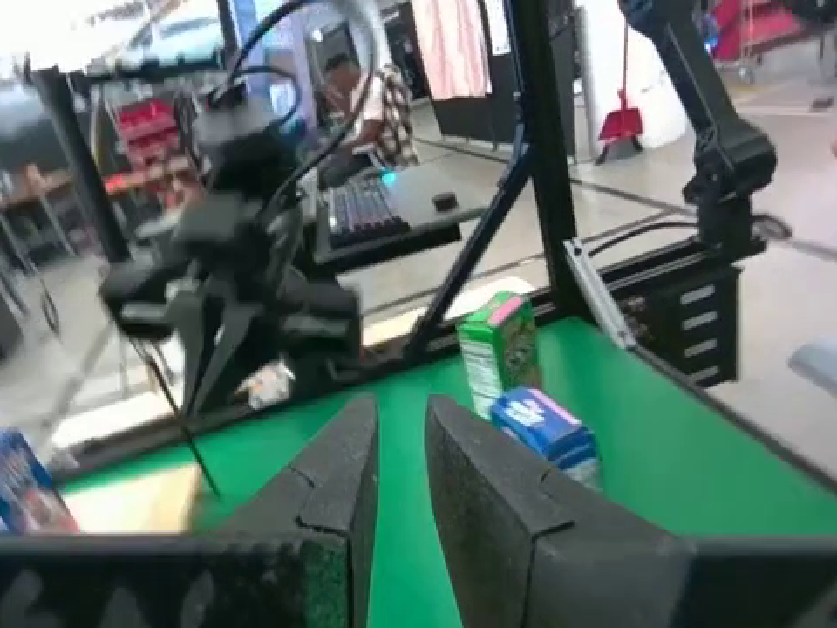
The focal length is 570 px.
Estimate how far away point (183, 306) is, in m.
0.390
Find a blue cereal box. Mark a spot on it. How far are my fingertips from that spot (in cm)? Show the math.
Where the fingertips would meet: pixel (402, 418), depth ≈ 11.0 cm
Blue cereal box: pixel (532, 419), depth ≈ 38.9 cm
Forward = object depth − fingertip depth = 38.9 − 11.0 = 27.9 cm
Right of the fingertips ≈ 11.6 cm
Down from the fingertips ≈ 5.0 cm
Straight-line distance = √(forward² + right² + down²) = √(27.9² + 11.6² + 5.0²) = 30.6 cm
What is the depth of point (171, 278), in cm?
40.0
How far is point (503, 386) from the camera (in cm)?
56.0
